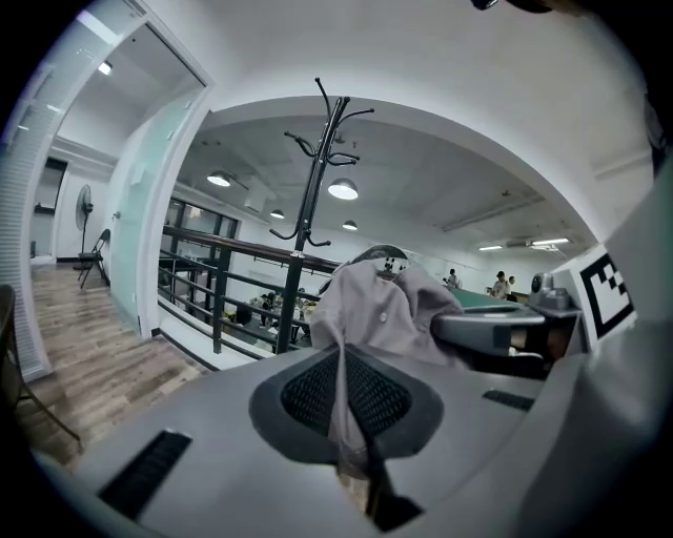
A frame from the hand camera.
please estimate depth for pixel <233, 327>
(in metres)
0.964 m
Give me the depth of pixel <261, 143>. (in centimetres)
281.7 cm
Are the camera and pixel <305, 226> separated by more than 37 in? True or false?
False
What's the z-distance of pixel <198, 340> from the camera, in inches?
40.3 in
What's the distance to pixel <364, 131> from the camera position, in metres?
2.318 m
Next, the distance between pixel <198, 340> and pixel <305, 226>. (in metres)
1.412 m
